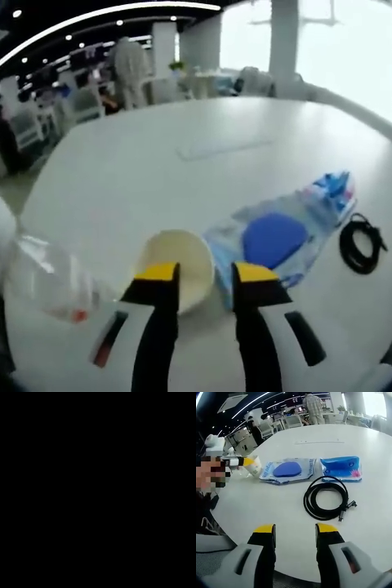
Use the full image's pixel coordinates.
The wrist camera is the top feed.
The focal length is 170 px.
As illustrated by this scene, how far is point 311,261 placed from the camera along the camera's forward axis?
19.2cm

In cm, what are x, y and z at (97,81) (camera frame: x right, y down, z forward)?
(-164.3, -185.9, 204.0)

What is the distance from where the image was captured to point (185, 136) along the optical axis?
1.572 ft

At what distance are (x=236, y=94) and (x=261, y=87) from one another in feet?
1.187

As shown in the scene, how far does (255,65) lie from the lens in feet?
8.297

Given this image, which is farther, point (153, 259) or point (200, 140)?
point (200, 140)

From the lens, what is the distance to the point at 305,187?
304 mm

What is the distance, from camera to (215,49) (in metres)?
3.102

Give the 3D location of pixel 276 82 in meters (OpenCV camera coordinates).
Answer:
(0.642, -0.913, 1.071)

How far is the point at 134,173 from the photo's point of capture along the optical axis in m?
0.352

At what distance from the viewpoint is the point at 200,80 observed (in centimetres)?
230.4

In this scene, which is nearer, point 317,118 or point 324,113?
point 317,118

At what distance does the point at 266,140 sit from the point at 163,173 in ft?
1.066

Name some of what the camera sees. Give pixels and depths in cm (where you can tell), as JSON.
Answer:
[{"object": "cream paper cup", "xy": [180, 257], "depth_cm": 12.9}, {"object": "blue packet", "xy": [332, 187], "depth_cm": 24.6}, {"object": "coiled black cable", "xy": [361, 243]}, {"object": "white table", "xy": [180, 155], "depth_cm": 40.0}, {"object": "clear plastic bottle", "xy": [49, 282]}]

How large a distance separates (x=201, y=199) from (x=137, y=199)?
0.367 ft

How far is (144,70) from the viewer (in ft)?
6.000

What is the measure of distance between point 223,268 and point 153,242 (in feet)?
0.302

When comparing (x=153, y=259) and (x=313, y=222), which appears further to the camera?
(x=313, y=222)
